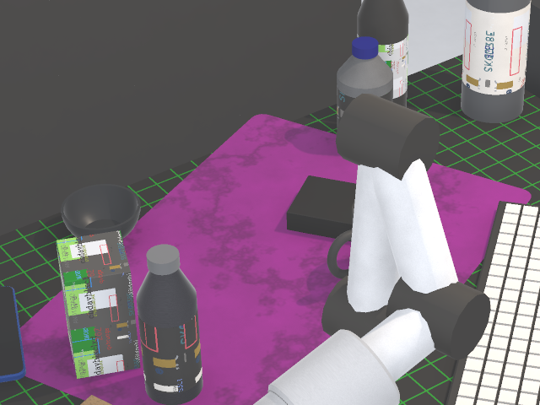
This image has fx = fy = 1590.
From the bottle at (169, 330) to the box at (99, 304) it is 0.3 feet.
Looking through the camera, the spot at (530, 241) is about 5.6 feet away.
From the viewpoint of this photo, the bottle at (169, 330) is 4.8 feet away.
